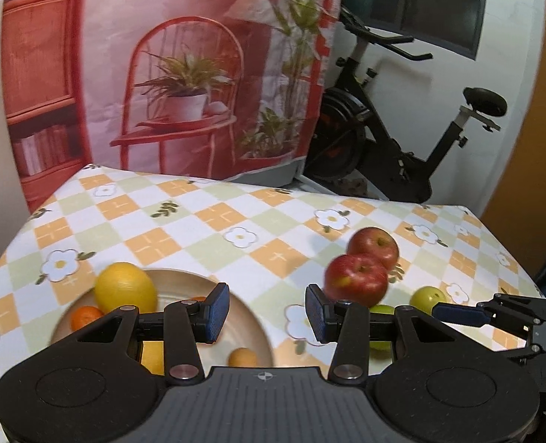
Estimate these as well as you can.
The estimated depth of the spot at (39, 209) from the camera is 0.329 meters.
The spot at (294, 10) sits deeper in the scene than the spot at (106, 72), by 0.308 meters.
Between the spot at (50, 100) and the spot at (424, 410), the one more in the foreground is the spot at (424, 410).
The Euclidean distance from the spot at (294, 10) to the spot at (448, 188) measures 1.144 meters.
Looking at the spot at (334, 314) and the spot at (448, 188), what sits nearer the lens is the spot at (334, 314).
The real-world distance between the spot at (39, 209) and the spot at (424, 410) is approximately 0.499 meters.
